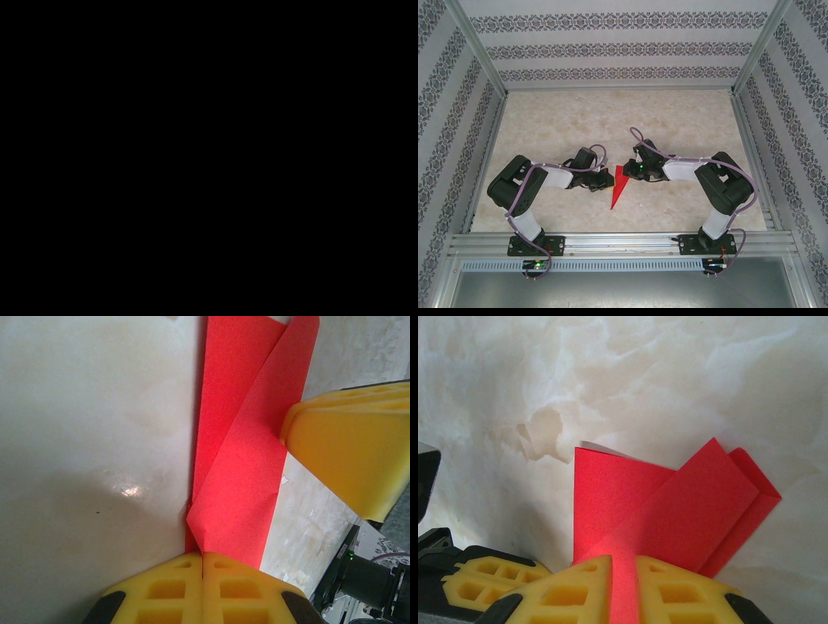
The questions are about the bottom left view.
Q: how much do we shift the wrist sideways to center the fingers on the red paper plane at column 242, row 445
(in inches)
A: right 0.6
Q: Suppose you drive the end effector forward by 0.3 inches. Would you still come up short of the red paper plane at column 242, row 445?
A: yep
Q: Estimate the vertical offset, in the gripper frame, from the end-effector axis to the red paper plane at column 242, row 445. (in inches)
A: up 1.6
